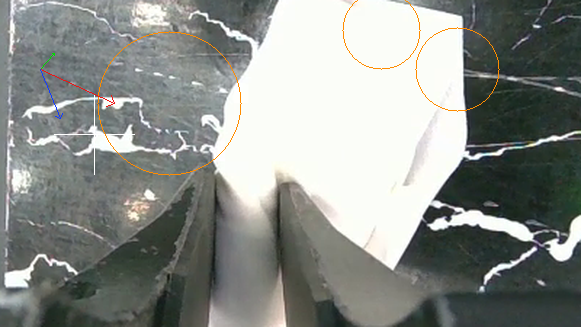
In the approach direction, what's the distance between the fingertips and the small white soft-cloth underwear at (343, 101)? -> 1.1 centimeters
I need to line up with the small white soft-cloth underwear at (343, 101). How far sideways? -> right by 2.3 centimeters
